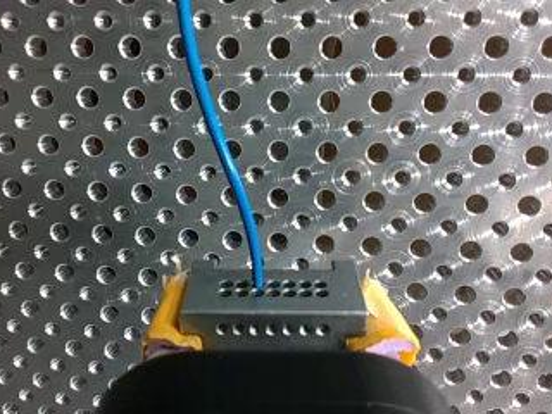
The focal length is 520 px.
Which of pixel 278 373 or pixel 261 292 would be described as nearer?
pixel 278 373

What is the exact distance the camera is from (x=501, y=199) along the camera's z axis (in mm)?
211

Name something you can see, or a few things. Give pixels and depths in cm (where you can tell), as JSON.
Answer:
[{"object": "blue cable", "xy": [218, 147]}, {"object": "grey connector", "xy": [269, 299], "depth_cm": 11.5}]

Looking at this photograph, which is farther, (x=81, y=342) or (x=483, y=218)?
(x=81, y=342)

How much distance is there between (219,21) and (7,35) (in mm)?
89

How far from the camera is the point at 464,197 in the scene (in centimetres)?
21.2

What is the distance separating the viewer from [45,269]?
24.2 centimetres

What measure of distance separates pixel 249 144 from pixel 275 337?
118 millimetres

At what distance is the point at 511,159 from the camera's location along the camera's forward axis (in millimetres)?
207

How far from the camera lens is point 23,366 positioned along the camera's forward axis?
0.854ft

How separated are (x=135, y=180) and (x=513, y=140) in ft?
0.508

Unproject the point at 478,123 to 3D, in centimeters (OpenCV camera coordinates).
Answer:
(7.8, -3.2, 20.4)

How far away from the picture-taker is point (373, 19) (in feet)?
0.649

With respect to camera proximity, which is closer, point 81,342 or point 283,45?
point 283,45

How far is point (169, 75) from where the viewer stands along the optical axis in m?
0.211

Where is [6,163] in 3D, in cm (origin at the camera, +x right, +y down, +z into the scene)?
(-12.0, -1.9, 22.9)

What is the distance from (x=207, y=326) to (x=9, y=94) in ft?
0.535

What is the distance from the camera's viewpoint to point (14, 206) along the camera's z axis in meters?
0.235
